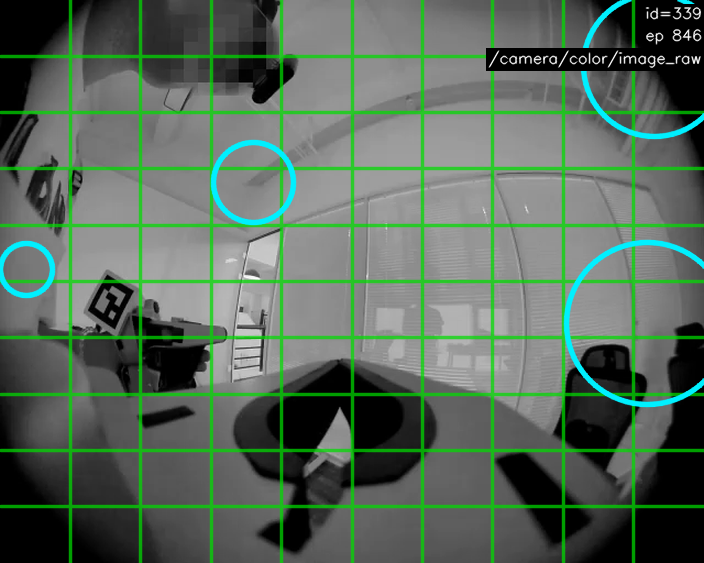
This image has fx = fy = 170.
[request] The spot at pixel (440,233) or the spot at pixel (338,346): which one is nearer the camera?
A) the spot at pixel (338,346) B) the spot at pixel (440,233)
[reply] B
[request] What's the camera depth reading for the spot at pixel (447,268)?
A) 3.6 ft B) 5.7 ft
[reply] A
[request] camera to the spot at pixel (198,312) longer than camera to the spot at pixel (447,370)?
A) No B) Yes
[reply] B
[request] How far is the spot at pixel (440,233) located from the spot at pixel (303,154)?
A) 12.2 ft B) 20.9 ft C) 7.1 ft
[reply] C
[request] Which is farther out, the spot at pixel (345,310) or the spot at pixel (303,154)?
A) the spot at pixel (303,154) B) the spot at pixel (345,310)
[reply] A
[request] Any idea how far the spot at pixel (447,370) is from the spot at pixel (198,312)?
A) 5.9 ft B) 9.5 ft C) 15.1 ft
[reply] B
